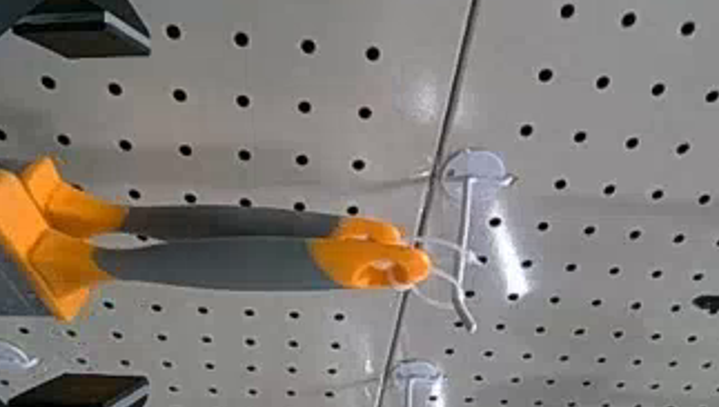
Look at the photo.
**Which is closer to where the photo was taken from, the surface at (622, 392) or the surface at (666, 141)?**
Looks like the surface at (666, 141).

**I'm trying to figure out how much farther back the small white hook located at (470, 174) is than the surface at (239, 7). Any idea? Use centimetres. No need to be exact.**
Around 5 cm deeper.

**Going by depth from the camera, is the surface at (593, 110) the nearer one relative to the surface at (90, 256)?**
Nope

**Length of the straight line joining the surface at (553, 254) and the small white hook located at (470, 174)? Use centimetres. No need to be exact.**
Around 8 cm, point to point.

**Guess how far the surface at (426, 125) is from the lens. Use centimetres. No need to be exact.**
That's 24 cm.

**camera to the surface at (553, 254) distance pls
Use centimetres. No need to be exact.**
Approximately 29 cm.

